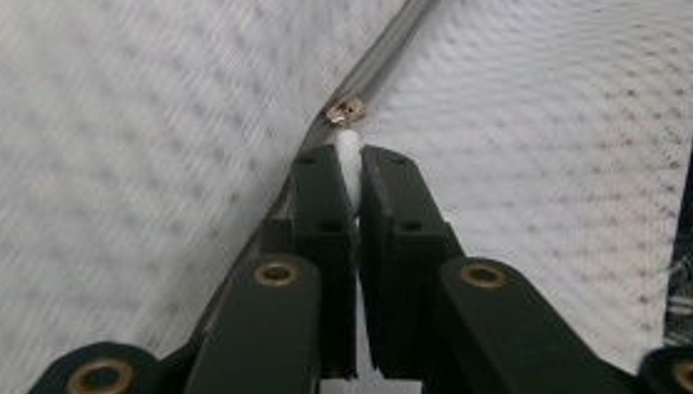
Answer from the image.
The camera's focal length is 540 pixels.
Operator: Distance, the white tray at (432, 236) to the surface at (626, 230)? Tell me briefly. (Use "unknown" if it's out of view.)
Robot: unknown
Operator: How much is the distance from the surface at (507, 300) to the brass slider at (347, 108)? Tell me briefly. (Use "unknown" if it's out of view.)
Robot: Looks like 8.8 cm.
